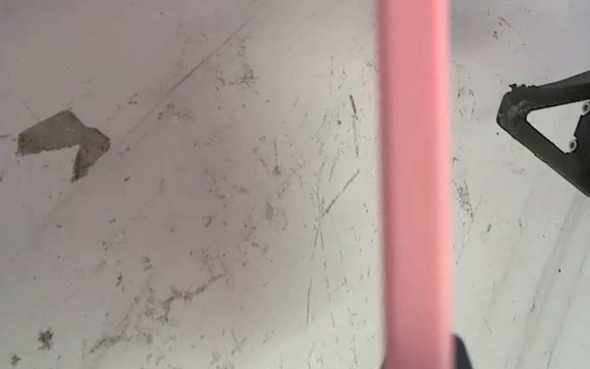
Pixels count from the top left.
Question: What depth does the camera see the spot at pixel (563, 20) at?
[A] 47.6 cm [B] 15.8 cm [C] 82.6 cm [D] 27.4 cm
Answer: A

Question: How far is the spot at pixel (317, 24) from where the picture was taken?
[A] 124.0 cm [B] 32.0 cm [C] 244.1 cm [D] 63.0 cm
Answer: B

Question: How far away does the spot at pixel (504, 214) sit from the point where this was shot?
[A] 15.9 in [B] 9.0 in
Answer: A

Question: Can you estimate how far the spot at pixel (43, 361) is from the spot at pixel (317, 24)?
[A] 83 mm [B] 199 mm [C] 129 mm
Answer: B

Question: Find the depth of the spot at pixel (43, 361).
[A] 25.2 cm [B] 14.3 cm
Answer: A

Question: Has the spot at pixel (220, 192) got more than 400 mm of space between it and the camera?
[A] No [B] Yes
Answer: A

